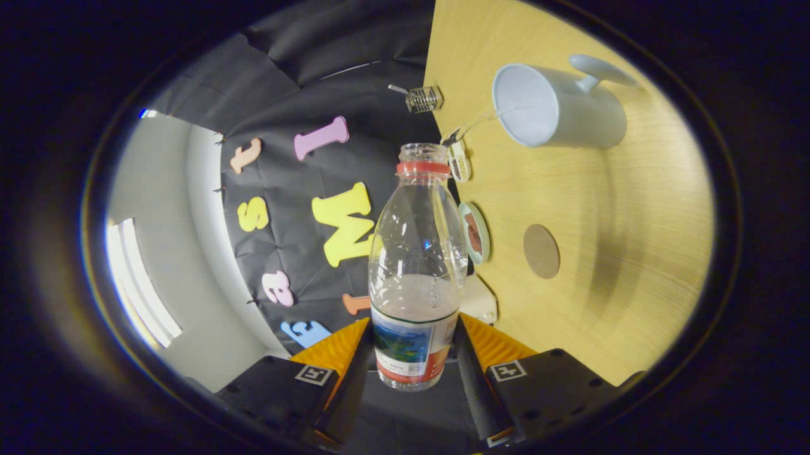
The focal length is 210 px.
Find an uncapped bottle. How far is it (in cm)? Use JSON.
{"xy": [416, 265], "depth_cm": 10.5}
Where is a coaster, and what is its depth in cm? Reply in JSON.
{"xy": [542, 251], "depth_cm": 33.0}
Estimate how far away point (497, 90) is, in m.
0.121
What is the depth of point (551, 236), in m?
0.293
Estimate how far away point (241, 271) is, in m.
1.047
